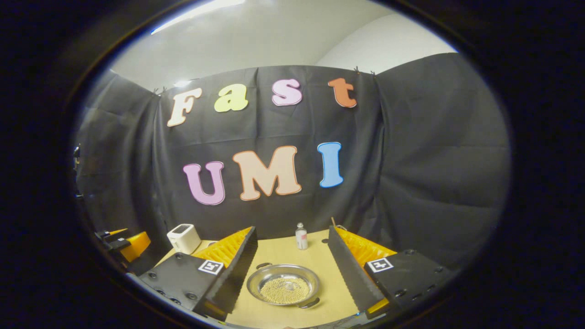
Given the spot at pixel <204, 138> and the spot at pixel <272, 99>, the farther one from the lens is the spot at pixel <272, 99>.
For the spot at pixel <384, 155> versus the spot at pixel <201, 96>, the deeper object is the spot at pixel <384, 155>.
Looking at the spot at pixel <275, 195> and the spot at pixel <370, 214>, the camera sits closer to the spot at pixel <275, 195>.
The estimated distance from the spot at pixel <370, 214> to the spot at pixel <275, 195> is 81.1 cm.
